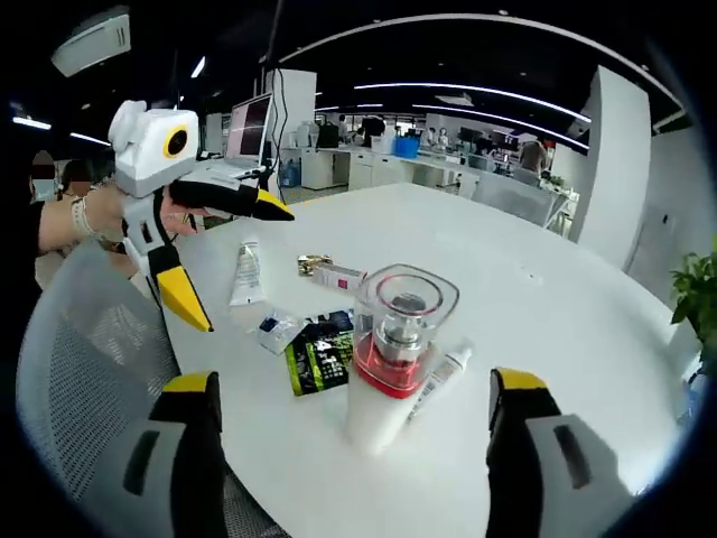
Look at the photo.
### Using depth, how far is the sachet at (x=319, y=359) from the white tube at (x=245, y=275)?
It comes to 7.7 in.

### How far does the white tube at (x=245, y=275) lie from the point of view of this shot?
It's 13.8 in away.

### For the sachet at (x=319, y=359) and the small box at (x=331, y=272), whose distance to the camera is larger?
The small box is more distant.

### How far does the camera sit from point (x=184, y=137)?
Its depth is about 5.3 in.

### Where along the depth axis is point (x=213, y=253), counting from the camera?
It's 17.3 in away.

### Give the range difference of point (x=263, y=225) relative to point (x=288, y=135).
About -125.9 in.

